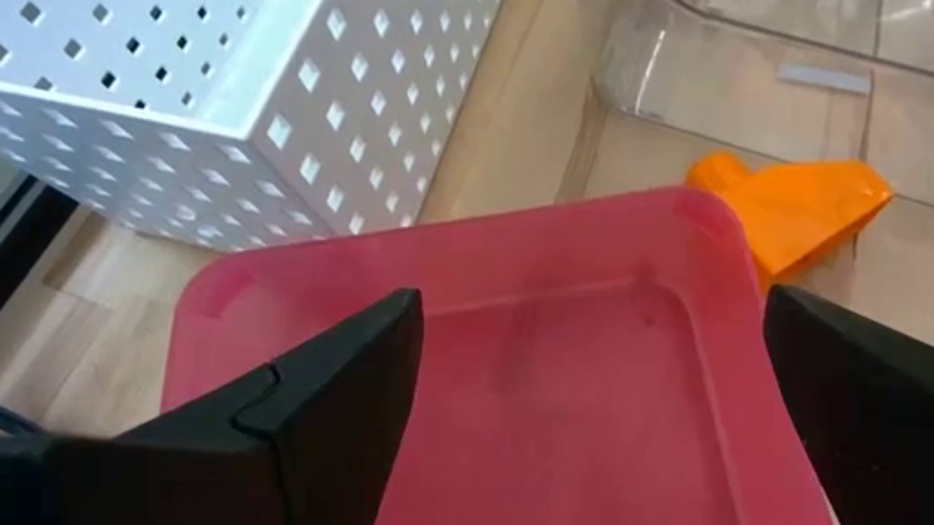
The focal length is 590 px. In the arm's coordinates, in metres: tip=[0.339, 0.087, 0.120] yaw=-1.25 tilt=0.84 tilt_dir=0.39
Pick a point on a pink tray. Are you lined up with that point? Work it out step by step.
Pink tray: at (598, 421)
Where the gripper would land if it went straight down: (600, 418)
Error right in the picture ≈ -0.001 m
Error up in the picture ≈ -0.001 m
Picture right, in the arm's axes = (cos(yaw), sin(yaw)) = (cos(-1.25), sin(-1.25)) = (0.315, -0.949)
Picture up, in the arm's axes = (-sin(yaw), cos(yaw)) = (0.949, 0.315)
Move = error right * picture right + error up * picture up = -0.001 * (0.315, -0.949) + (-0.001) * (0.949, 0.315) = (-0.001, 0.001) m
New position = tip + move = (0.339, 0.087) + (-0.001, 0.001) = (0.338, 0.088) m
Length of the move = sqrt((-0.001)^2 + 0.001^2) = 0.001 m
Lined up (within 0.02 m)? 0.001 < 0.02, so yes
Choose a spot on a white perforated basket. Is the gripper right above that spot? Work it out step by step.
White perforated basket: at (223, 24)
Where the gripper would land if it went straight down: (600, 418)
Error right in the picture ≈ -0.193 m
Error up in the picture ≈ 0.202 m
Picture right, in the arm's axes = (cos(yaw), sin(yaw)) = (cos(-1.25), sin(-1.25)) = (0.315, -0.949)
Picture up, in the arm's axes = (-sin(yaw), cos(yaw)) = (0.949, 0.315)
Move = error right * picture right + error up * picture up = -0.193 * (0.315, -0.949) + 0.202 * (0.949, 0.315) = (0.131, 0.247) m
New position = tip + move = (0.339, 0.087) + (0.131, 0.247) = (0.470, 0.334) m
Length of the move = sqrt(0.131^2 + 0.247^2) = 0.280 m
Lined up (within 0.02 m)? 0.280 >= 0.02, so no
